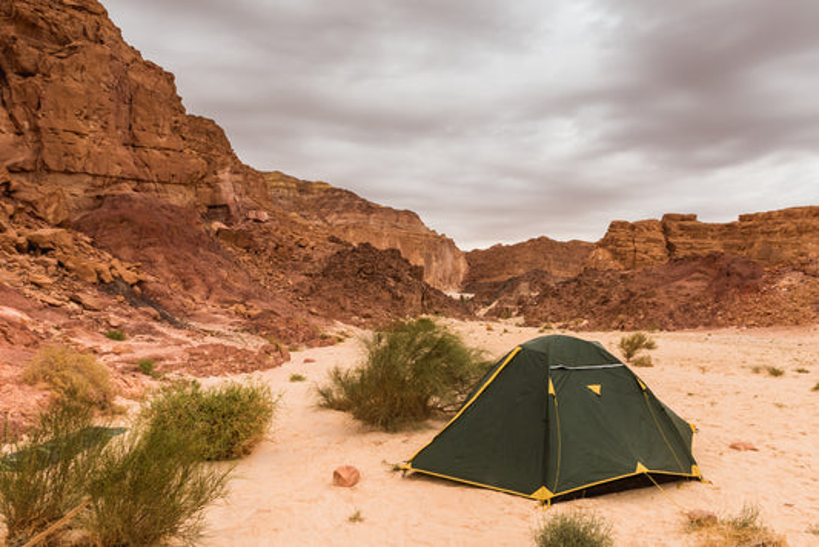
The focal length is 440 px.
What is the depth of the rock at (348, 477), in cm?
564.5
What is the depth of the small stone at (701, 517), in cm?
440.2
